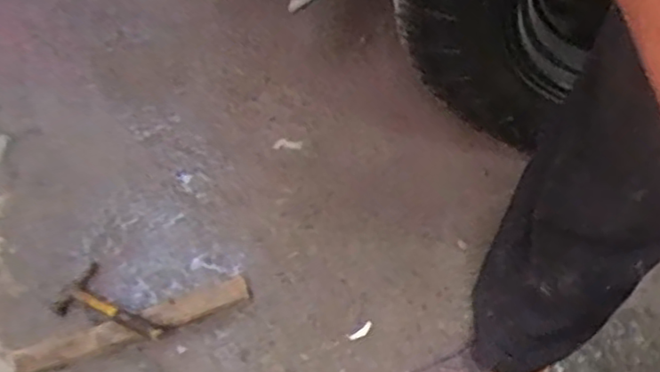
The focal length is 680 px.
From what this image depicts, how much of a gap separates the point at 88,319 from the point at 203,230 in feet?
0.820

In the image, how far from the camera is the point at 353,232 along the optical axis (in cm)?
122.5

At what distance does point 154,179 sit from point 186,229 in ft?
0.459

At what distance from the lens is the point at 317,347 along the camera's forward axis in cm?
110.2

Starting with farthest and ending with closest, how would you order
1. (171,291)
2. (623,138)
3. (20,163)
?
(20,163) > (171,291) > (623,138)

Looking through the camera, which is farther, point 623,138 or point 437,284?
point 437,284

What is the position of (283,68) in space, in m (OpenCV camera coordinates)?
(-0.099, -0.249, 1.434)

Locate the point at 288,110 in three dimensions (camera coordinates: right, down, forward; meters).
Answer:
(-0.083, -0.152, 1.368)

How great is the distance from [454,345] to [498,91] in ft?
1.402

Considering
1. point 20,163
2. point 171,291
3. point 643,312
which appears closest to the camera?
point 643,312

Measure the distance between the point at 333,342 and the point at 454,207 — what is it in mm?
333

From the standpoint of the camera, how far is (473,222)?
1.203 m

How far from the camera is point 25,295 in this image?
48.32 inches

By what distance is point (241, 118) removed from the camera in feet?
4.520

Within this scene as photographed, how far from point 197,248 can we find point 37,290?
300 mm

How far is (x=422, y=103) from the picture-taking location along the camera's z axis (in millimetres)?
1362

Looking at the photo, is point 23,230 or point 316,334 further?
point 23,230

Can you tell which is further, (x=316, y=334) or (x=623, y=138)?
(x=316, y=334)

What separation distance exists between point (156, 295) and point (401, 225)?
1.480ft

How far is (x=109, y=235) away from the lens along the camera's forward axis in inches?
49.60

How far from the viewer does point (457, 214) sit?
1.222 meters

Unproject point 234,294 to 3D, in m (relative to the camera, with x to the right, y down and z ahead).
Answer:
(-0.165, 0.186, 1.167)

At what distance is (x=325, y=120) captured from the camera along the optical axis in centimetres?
137.3
